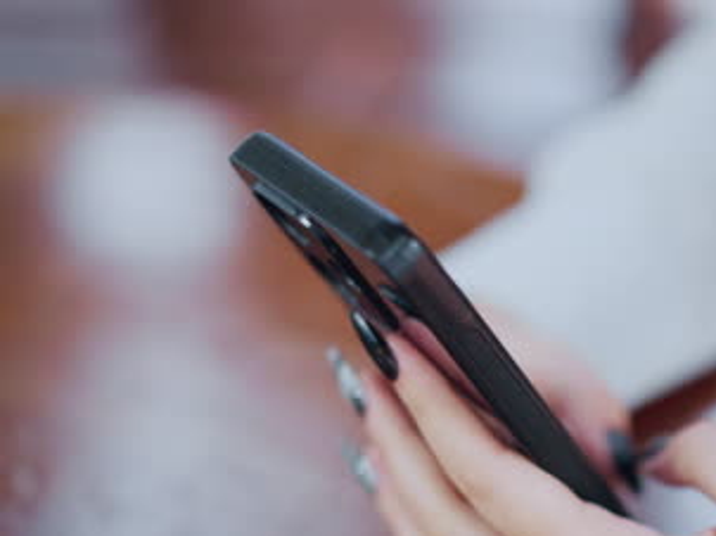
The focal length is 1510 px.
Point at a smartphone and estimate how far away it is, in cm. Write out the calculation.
Position in the image: (411, 304)
Edge pixels: (245, 143), (624, 513)
Size in pixels = sqrt((624 - 245)**2 + (513 - 143)**2) = 530 px
Real size ~ 13.5 cm
Distance = focal length * real size / size in pixels = 1510 * 13.5 / 530 = 38.5 cm
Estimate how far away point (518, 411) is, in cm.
40.6
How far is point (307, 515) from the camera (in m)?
0.529
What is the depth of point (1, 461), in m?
0.547
